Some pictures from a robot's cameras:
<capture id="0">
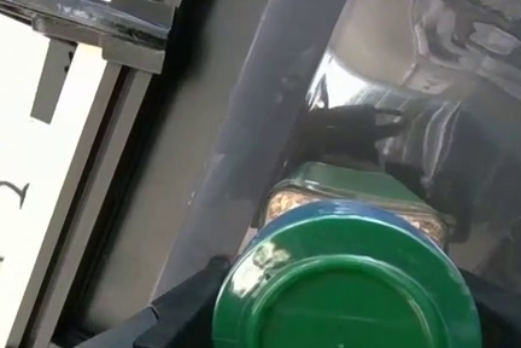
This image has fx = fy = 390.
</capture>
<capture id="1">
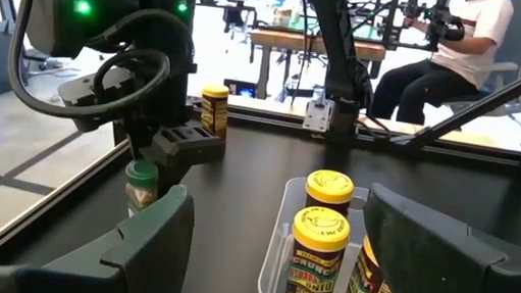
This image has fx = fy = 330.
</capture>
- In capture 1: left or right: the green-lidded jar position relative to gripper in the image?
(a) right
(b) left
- b
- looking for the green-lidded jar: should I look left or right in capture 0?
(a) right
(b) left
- a
